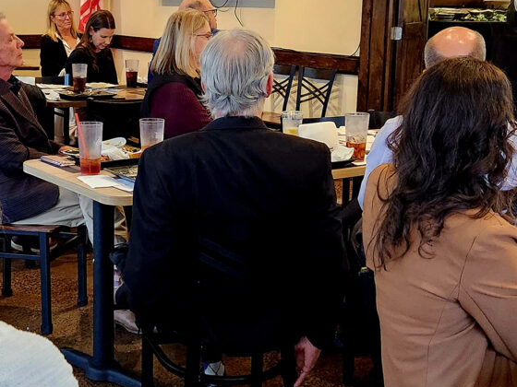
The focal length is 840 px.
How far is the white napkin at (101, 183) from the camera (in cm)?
278.3
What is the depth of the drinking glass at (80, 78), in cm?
528.1
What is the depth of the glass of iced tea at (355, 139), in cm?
321.9
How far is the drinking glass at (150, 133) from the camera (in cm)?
294.7
